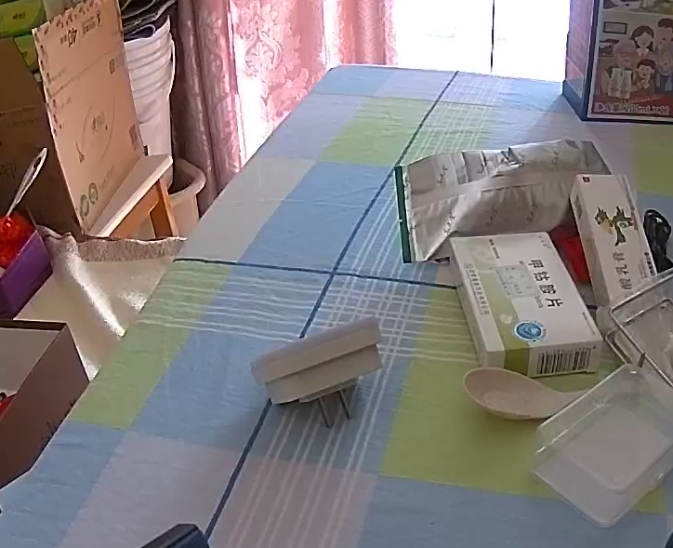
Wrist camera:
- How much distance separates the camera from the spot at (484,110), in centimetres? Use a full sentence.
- The distance between the lens and the spot at (484,110) is 73.5cm.
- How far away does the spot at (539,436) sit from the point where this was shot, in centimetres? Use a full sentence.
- Measured from the camera, the spot at (539,436) is 35.1cm away.
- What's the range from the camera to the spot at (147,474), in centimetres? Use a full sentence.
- The spot at (147,474) is at a depth of 35.2cm.
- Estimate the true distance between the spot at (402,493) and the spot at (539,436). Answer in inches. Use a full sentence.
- From the spot at (402,493) to the spot at (539,436) it is 3.2in.
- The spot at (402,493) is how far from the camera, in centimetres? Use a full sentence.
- Measured from the camera, the spot at (402,493) is 33.0cm away.
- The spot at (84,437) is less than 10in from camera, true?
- No.
